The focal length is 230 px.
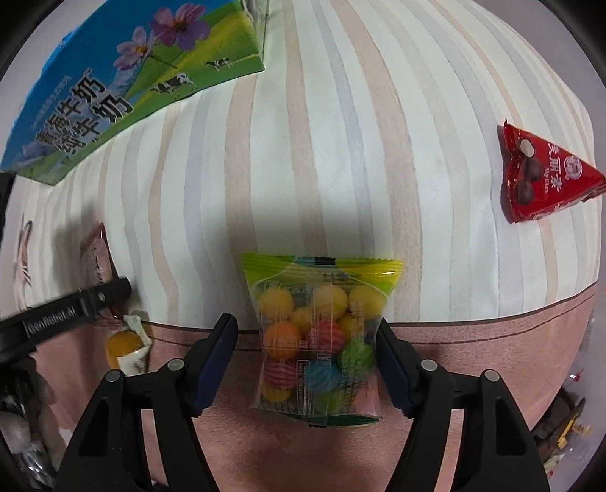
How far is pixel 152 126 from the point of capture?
5.02 inches

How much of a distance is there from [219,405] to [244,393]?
0.024 meters

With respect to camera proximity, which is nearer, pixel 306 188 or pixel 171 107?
pixel 306 188

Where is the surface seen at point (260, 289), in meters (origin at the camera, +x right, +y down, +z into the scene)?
(-0.018, 0.013, 0.101)

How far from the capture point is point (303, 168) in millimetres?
98

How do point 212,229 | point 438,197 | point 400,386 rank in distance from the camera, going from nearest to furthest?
point 400,386 → point 438,197 → point 212,229

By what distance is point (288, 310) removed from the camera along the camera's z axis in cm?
9.6

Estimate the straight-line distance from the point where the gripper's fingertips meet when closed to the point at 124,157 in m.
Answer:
0.182

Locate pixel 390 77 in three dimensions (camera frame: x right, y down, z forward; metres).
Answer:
(0.045, -0.092, 0.085)

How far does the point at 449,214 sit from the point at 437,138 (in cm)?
3.6

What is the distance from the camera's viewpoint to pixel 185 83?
0.371 ft

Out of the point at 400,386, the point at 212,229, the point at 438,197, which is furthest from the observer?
the point at 212,229

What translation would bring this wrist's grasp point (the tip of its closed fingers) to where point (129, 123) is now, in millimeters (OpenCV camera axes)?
(-147, -151, 4)

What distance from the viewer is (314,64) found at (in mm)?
97

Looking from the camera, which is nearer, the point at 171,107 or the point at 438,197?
the point at 438,197

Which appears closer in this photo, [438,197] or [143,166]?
[438,197]

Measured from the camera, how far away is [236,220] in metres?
0.107

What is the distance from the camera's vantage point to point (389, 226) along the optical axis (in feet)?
0.314

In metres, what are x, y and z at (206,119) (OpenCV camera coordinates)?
(-0.058, -0.085, 0.115)

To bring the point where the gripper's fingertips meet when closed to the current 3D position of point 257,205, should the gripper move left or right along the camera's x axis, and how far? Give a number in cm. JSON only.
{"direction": "left", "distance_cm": 2.1}

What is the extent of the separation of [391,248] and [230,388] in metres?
0.118

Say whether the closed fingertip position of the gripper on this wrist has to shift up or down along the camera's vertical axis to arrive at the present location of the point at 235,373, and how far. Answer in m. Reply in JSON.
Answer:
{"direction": "down", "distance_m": 0.029}

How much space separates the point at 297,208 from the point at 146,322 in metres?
0.123

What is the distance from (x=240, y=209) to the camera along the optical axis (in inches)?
4.19

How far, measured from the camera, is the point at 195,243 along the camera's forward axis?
0.113m

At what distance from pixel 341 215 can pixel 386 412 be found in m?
0.107

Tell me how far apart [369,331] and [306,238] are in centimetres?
4.8
